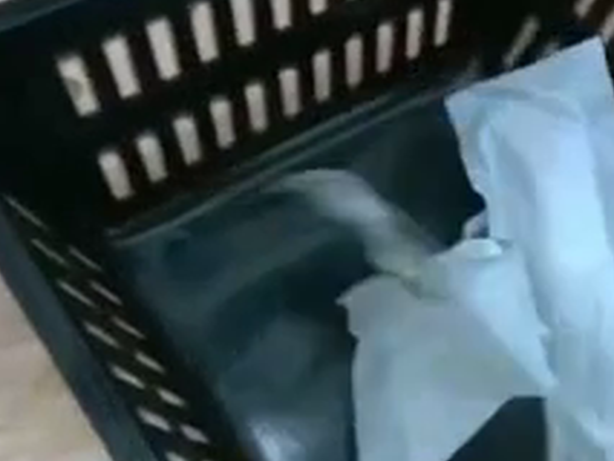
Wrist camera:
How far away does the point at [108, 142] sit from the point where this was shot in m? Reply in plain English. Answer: Depth: 0.166 m.
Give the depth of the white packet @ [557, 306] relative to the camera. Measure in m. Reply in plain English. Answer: I'd say 0.159 m.
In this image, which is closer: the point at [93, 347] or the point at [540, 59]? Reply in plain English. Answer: It's the point at [93, 347].
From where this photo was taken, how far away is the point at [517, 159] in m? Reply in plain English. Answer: 0.169 m or so.
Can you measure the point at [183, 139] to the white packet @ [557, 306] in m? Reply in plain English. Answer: approx 0.073 m
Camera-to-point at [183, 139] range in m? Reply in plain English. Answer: Approximately 0.177 m.
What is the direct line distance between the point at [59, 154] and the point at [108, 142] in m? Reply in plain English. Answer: Somewhere around 0.008 m.
